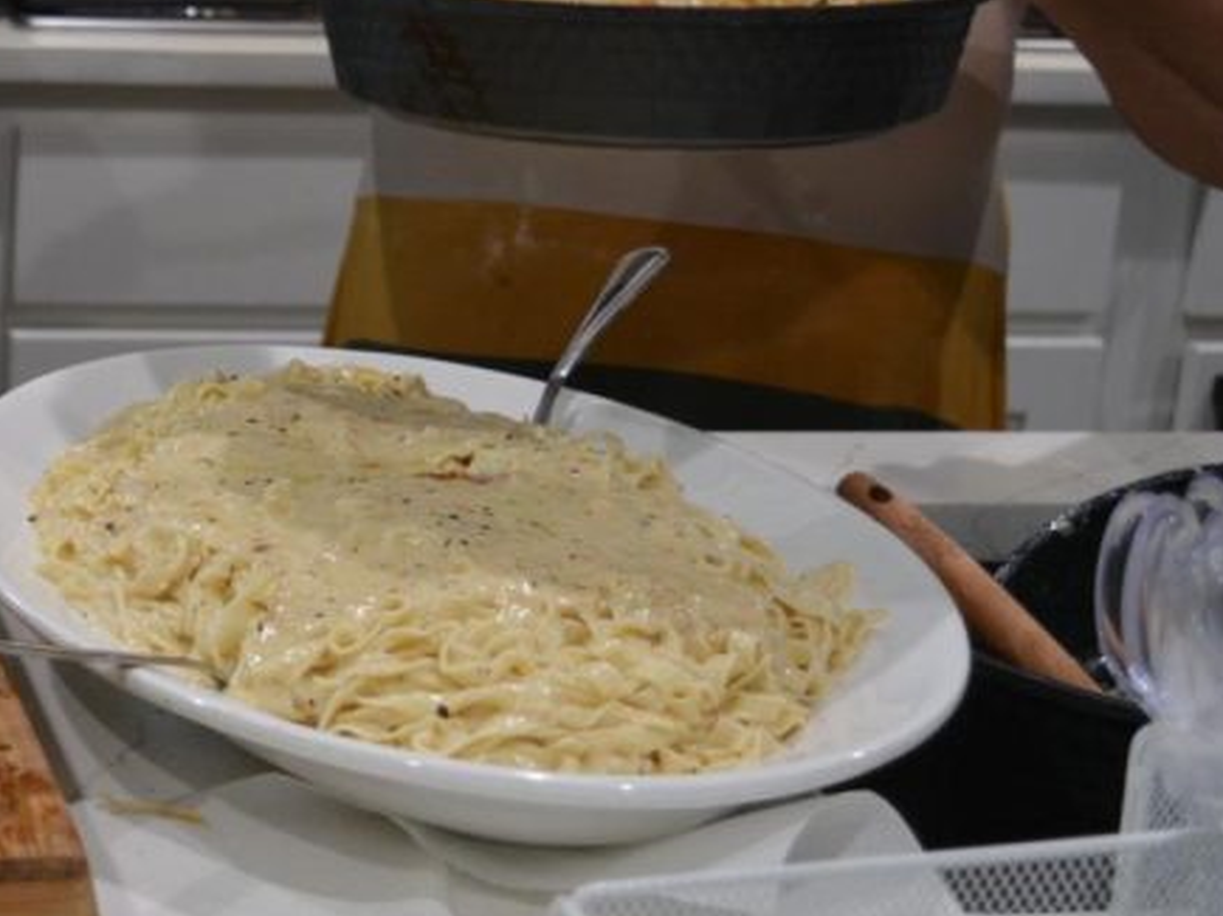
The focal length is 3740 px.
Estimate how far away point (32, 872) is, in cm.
133.3
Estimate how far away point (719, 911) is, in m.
1.129
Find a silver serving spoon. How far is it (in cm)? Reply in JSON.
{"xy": [35, 646], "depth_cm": 142.3}
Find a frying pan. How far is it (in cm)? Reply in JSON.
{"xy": [663, 43], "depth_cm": 147.8}
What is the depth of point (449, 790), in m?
1.342
